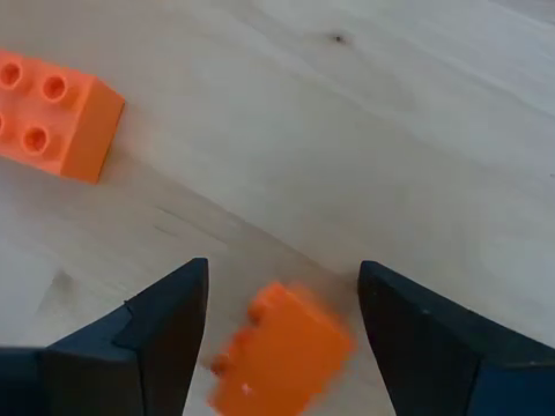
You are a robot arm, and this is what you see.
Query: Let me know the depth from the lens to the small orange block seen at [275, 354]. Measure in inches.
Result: Around 3.9 inches.
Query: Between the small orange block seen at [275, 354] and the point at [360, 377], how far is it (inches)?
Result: Just about 1.2 inches.
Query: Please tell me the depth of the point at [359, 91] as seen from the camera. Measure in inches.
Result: About 4.8 inches from the camera.
